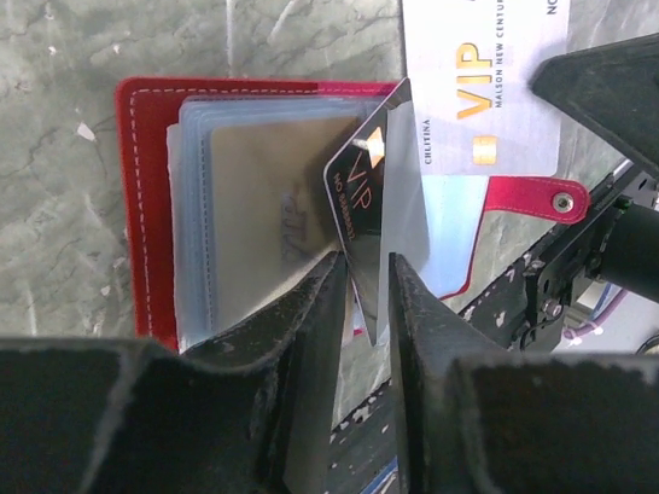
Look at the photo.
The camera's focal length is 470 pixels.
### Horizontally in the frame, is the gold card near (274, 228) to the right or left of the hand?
Left.

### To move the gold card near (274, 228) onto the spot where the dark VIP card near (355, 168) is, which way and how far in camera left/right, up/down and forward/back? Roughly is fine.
25 mm right, 19 mm up, 2 mm forward.

